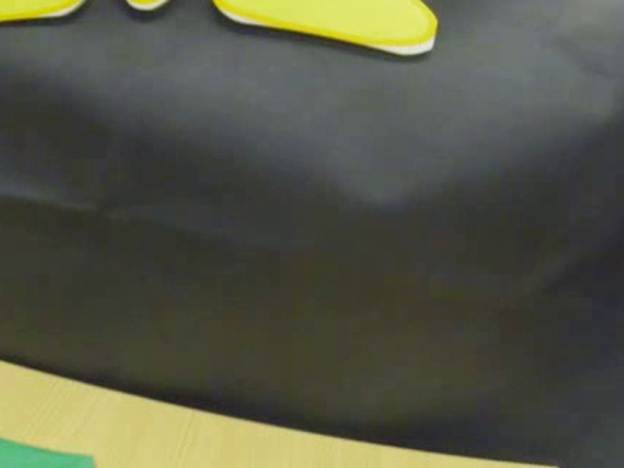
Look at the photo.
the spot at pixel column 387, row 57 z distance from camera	0.31 m
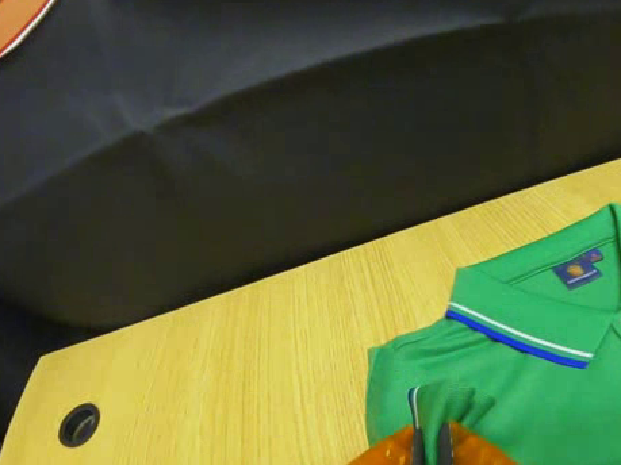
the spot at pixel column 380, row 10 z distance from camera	0.29 m
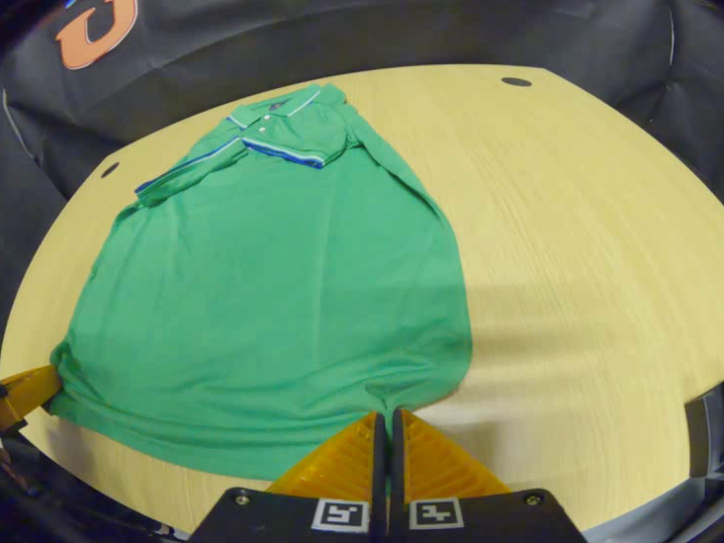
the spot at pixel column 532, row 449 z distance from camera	0.13 m
